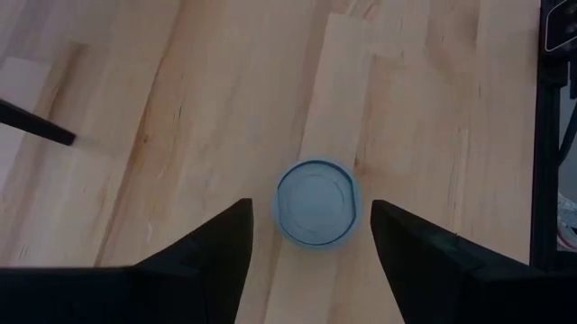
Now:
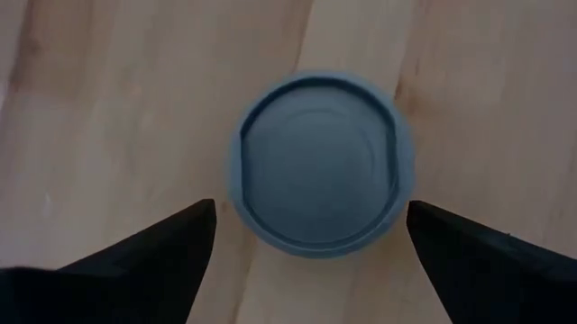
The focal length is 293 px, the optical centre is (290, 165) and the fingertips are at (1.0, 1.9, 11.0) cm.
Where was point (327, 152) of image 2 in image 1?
[320, 196]
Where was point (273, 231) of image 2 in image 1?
[293, 237]
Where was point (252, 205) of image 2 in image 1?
[282, 223]
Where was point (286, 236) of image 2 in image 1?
[299, 239]
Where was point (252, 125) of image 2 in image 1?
[282, 183]
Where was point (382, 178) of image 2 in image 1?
[349, 209]
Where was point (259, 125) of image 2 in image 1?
[285, 183]
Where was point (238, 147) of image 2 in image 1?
[276, 194]
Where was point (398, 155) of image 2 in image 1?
[355, 197]
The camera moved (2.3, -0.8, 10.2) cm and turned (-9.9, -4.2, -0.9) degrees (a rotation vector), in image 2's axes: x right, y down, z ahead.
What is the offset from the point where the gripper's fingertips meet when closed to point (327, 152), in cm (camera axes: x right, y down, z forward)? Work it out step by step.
In image 1: (320, 196)
Lens distortion: small, but the shift is too small to rely on once the turn is undone
Estimated depth ≈ 10.6 cm
Right of the camera = (x - centre x) × depth / focal length = (327 - 290) × 10.6 / 293 = 1.3 cm
Down from the camera = (y - centre y) × depth / focal length = (152 - 165) × 10.6 / 293 = -0.5 cm
Offset = (right, down, depth) - fingertips = (1.3, -0.5, 10.6) - (1.0, 1.9, 11.0) = (0.3, -2.4, -0.4) cm
Between the fingers? no
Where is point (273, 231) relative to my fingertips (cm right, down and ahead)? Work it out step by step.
In image 1: (293, 237)
Lens distortion: small
Corrected for the turn = (293, 237) rotated by (9.9, 4.2, 0.9) degrees = (314, 185)
Disparity in y = 185 - 231 = -46 px
Pixels from centre = 185 - 165 = 20 px
Depth = (focal length × move down - pixels from centre × move ahead) / disparity = (293 × (-0.8) - 20 × 10.2) / (-46) = (-234.4 - 204) / (-46) = -438.4 / (-46) = 9.5 cm
Right of the camera = (x - centre x) × depth / focal length = (273 - 290) × 9.5 / 293 = -0.6 cm
Down from the camera = (y - centre y) × depth / focal length = (231 - 165) × 9.5 / 293 = 2.1 cm
Offset = (right, down, depth) - fingertips = (-0.6, 2.1, 9.5) - (1.0, 1.9, 11.0) = (-1.6, 0.2, -1.5) cm
Between the fingers? yes
